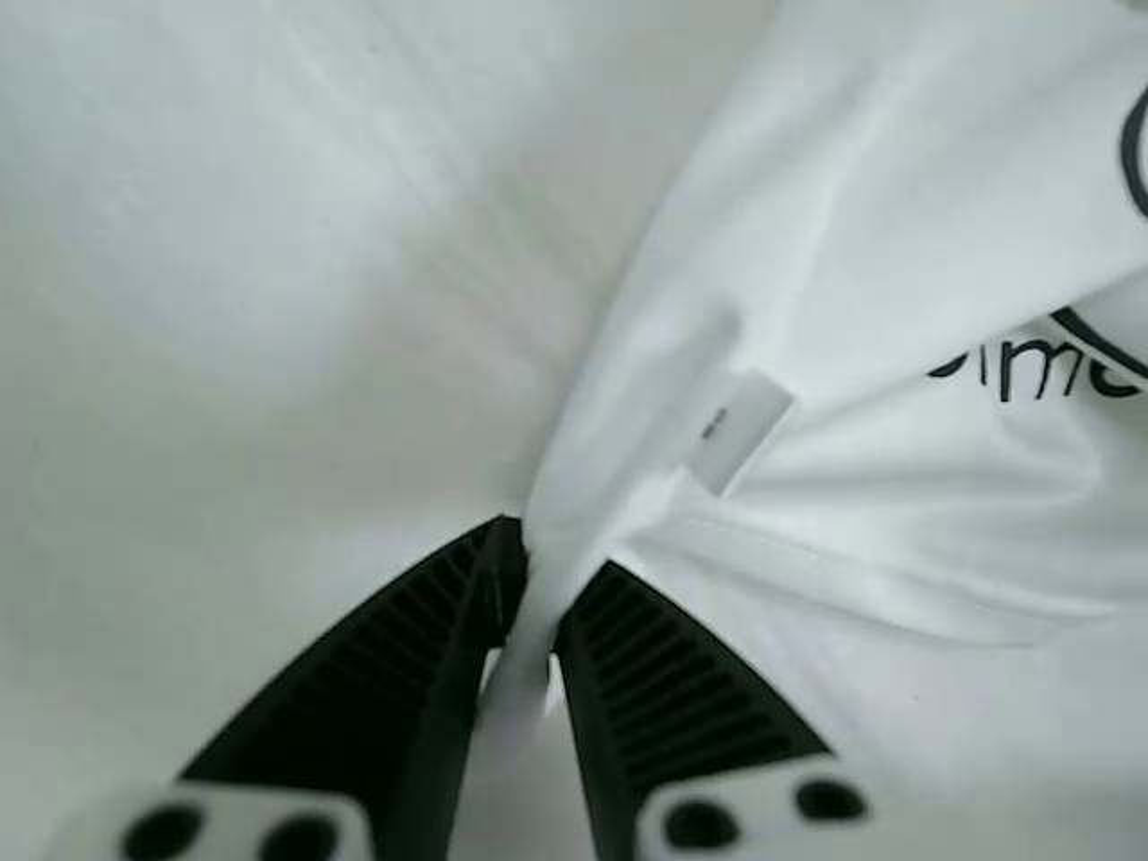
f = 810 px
how big is the small label lengthwise
Answer in cm.
Answer: 2.3
How far is the small label near (739, 431) away from the white shirt near (895, 214) (cm)?
Answer: 5.0
